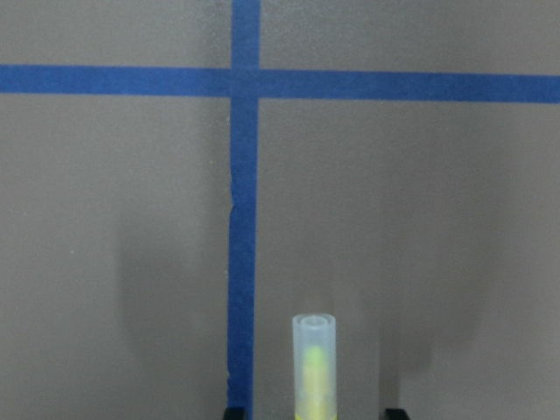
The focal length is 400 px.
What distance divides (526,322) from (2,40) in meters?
0.22

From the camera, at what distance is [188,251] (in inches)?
6.03

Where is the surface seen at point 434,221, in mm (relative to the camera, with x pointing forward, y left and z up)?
(153, -58, -5)

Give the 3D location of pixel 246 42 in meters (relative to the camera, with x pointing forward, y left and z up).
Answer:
(0.146, 0.012, 0.060)

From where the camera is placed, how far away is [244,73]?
0.15 meters

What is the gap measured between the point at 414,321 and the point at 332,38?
111mm

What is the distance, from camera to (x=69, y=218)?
0.497 ft

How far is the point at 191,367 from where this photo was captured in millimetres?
157

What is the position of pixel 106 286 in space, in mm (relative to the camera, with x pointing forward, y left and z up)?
(154, 66, -30)

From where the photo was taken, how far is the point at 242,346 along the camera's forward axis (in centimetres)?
15.7

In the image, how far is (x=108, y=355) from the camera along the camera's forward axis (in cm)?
15.7

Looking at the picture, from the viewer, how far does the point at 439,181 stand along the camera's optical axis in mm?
151

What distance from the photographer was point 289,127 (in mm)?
149

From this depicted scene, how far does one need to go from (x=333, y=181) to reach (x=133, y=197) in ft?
0.25

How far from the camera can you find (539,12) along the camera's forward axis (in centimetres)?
14.6

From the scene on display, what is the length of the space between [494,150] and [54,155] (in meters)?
0.16

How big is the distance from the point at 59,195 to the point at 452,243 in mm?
150

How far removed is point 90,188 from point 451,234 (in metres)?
0.14
